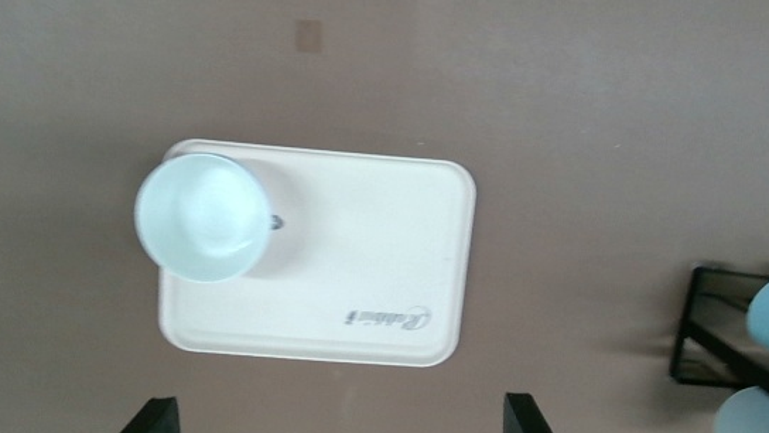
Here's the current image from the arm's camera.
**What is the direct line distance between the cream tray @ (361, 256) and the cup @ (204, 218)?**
0.159 m

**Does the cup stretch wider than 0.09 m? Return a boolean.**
true

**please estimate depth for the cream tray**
0.559 m

